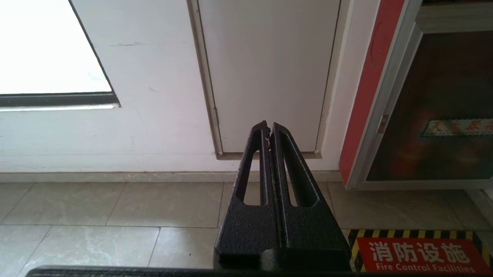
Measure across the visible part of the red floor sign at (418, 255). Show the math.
Real size ≈ 51.1 cm
Edge pixels: (361, 254), (481, 257)
Size in pixels = √((481 − 361)² + (257 − 254)²) = 120 px
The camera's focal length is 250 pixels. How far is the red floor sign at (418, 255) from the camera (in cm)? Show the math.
Depth = focal length × real size / size in pixels = 250 × 51.1 / 120 = 106.5 cm
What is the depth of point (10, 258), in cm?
124.1
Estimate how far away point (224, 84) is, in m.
1.105
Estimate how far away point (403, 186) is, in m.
1.177
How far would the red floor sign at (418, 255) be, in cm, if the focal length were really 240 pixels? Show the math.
Depth = focal length × real size / size in pixels = 240 × 51.1 / 120 = 102.2 cm
